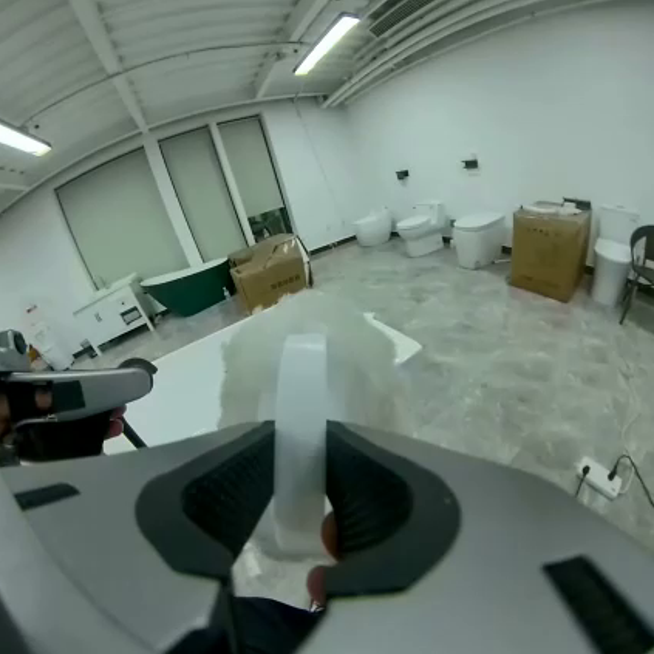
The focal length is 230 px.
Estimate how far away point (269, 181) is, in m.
3.684
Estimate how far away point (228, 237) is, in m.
3.678
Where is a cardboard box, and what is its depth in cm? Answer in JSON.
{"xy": [269, 271], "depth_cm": 246.1}
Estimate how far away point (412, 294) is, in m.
2.023
